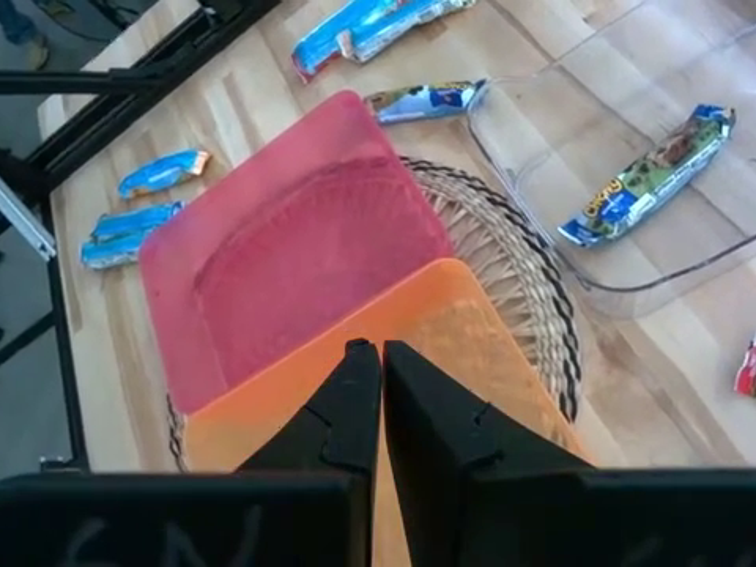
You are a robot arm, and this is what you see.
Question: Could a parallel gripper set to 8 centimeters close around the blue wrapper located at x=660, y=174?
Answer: Yes.

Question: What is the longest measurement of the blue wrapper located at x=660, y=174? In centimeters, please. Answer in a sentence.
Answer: My estimate is 13.3 centimeters.

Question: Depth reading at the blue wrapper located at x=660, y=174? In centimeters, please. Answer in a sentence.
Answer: Its depth is about 34.8 centimeters.

